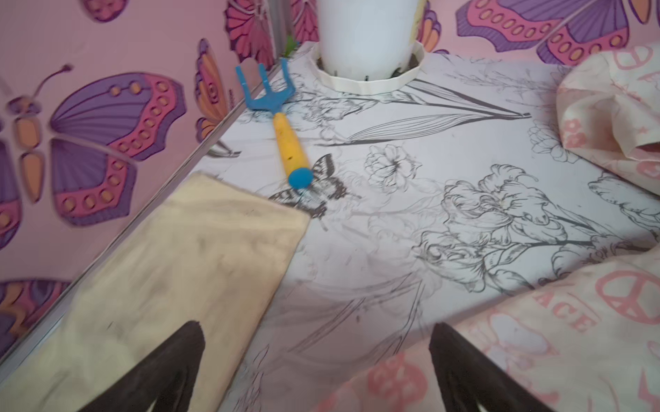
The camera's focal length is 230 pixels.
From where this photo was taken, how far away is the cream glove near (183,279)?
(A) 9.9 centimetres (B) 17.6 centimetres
B
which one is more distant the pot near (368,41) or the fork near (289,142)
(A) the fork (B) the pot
B
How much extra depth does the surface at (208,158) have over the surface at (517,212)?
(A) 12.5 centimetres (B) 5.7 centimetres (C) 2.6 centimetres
B
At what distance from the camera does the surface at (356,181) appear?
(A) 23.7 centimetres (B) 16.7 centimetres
A
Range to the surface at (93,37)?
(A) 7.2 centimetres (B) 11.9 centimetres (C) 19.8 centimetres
C
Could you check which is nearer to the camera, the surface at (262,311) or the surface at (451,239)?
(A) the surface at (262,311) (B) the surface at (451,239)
A
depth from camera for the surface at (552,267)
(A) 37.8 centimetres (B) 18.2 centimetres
B
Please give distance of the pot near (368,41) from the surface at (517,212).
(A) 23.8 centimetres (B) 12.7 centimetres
A
